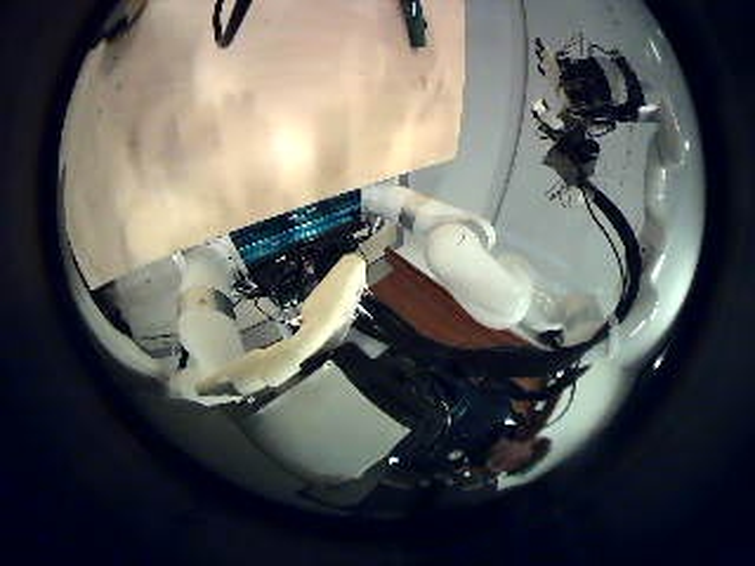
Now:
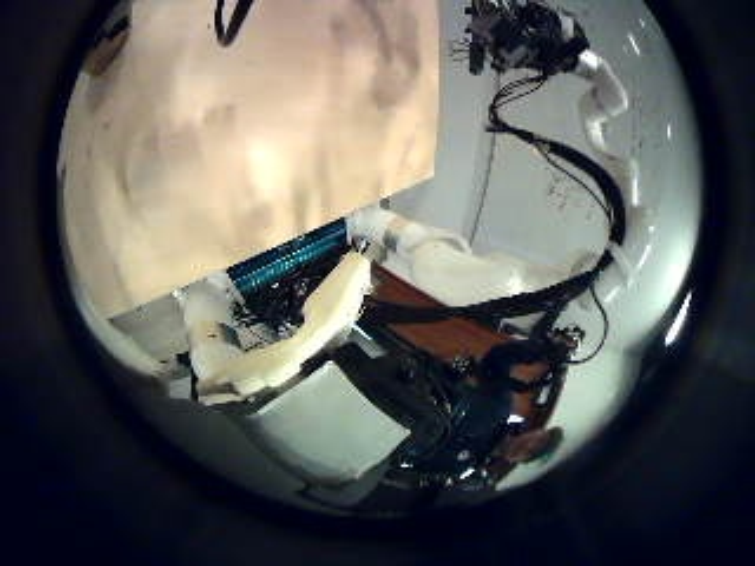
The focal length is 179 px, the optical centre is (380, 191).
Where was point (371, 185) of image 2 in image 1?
[389, 164]
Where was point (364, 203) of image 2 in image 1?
[381, 179]
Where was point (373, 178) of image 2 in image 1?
[391, 157]
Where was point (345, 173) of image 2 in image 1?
[361, 144]
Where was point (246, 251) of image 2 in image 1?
[253, 217]
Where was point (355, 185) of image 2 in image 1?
[371, 158]
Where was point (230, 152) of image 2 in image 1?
[240, 113]
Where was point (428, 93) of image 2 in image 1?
[453, 70]
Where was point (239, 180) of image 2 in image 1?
[248, 142]
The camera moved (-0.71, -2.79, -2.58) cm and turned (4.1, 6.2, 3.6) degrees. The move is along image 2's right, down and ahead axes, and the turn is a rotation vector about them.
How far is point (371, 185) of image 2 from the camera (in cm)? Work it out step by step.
In image 1: (389, 164)
Lens distortion: small
With the camera's turn undone = (389, 164) rotated by (-4.1, -6.2, -3.6) degrees = (368, 177)
Parallax in y = 177 − 185 = -8 px, too small to triangulate
Estimated depth ≈ 47.8 cm
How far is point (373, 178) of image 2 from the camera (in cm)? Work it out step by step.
In image 1: (391, 157)
Lens distortion: small
With the camera's turn undone = (391, 157) rotated by (-4.1, -6.2, -3.6) degrees = (370, 170)
Parallax in y = 170 − 178 = -8 px, too small to triangulate
Estimated depth ≈ 47.7 cm
